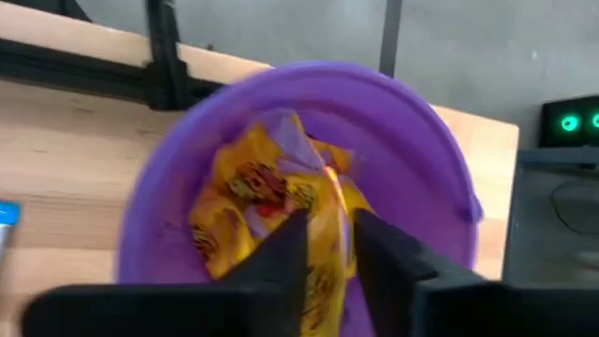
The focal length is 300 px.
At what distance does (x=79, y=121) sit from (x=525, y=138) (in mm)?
1832

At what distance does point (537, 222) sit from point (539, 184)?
16.2cm

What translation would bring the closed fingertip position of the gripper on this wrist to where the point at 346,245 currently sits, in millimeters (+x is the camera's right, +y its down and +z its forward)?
(5, 11, 7)

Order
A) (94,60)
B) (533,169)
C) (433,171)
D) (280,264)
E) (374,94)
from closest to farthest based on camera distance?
(280,264) → (374,94) → (433,171) → (94,60) → (533,169)

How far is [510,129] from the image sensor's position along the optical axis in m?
0.310

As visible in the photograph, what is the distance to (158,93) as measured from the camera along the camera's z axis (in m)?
0.188

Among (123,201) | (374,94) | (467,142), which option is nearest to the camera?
(374,94)

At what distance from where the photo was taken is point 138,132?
0.199 m

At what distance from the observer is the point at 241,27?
1033 mm

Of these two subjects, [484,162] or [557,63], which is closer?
[484,162]

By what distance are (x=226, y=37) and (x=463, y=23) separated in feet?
3.499

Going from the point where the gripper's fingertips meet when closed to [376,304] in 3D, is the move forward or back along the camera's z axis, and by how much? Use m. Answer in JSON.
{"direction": "back", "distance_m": 0.029}

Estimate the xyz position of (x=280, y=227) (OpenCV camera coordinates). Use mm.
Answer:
(-7, 17, 87)

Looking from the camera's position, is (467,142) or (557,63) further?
(557,63)

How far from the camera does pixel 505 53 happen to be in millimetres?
1456

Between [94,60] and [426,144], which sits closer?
[426,144]

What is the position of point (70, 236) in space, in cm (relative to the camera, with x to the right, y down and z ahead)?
(-14.7, 4.2, 18.8)

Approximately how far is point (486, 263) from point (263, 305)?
0.333m

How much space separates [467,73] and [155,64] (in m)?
1.510

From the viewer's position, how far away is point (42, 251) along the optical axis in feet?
0.603

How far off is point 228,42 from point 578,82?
1868 millimetres

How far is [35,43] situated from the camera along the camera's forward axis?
0.564 ft

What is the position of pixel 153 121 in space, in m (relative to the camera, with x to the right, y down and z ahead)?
(-0.102, -0.032, 0.202)

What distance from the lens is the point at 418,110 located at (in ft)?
0.444

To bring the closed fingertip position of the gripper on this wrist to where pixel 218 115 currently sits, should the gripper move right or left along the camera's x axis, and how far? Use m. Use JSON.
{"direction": "left", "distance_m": 0.044}

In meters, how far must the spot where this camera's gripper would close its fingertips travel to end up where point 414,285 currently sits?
0.052

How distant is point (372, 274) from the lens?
0.083 metres
